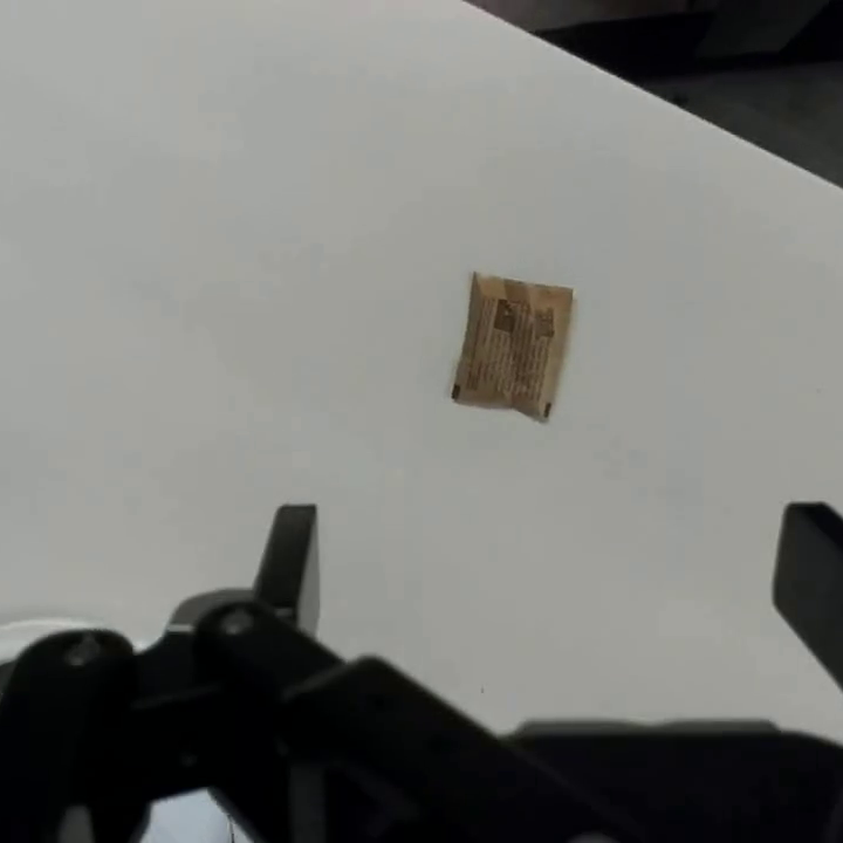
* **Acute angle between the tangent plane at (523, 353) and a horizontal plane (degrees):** 7
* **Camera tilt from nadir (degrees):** 12
